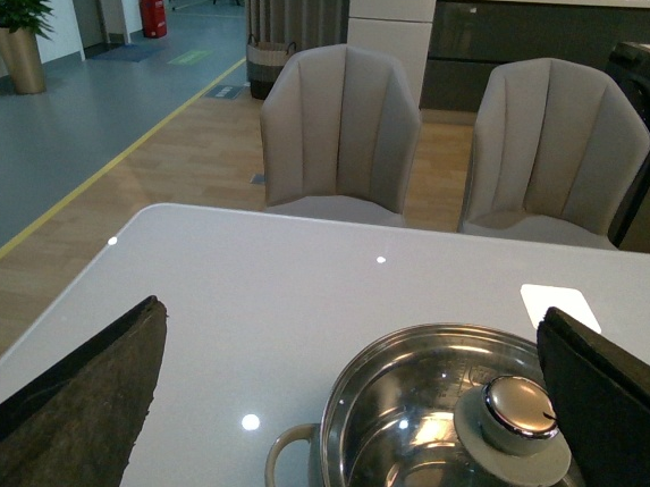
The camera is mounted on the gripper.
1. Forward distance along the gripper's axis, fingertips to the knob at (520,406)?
Roughly 10.0 centimetres
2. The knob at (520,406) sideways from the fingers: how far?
Right by 11.8 centimetres
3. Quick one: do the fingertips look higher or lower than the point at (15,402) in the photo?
Higher
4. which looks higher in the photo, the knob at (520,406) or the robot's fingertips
The robot's fingertips
